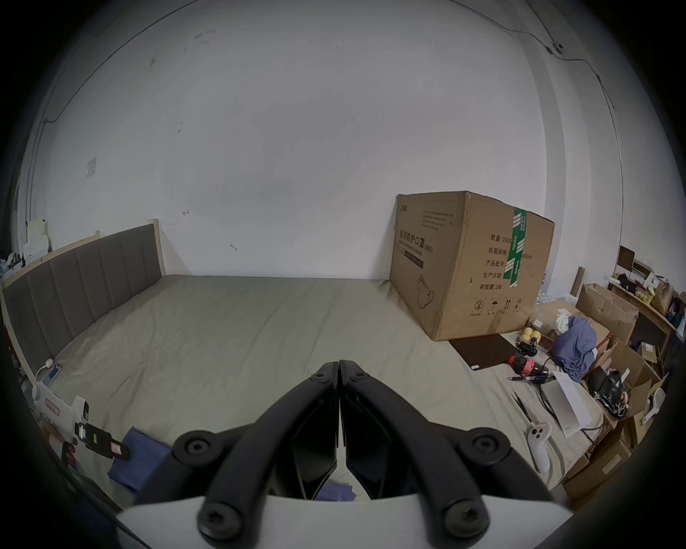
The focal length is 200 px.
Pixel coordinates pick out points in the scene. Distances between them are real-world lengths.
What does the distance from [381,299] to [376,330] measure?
0.840ft

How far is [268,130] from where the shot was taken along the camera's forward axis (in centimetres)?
85.8

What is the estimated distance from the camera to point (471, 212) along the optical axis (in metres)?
0.490

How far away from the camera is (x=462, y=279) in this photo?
0.558 m

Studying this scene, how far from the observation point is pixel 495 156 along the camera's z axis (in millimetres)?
966

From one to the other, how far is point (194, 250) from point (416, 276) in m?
1.253

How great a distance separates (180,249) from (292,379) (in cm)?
114.9

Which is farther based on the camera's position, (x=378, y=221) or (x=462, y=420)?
(x=378, y=221)

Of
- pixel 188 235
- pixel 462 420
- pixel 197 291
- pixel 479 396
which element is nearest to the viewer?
pixel 462 420

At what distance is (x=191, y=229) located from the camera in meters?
0.987

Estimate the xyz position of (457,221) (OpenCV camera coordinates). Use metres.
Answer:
(0.335, -0.159, 0.524)

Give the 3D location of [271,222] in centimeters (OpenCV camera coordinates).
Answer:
(-38.8, -28.7, 103.3)

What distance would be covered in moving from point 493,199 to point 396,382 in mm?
598

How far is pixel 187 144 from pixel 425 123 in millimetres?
1406

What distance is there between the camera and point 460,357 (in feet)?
1.777

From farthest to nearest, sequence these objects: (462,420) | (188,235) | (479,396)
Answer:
(188,235), (479,396), (462,420)

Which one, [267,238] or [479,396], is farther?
[267,238]

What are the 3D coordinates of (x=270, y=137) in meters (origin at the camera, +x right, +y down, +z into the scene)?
(-0.386, -0.731, 0.874)

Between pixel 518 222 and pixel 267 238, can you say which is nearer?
pixel 518 222

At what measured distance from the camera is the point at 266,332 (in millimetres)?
627

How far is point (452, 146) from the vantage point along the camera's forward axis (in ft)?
3.106

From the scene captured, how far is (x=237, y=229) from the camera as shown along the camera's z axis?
1.026 metres

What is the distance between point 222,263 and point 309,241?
552 millimetres
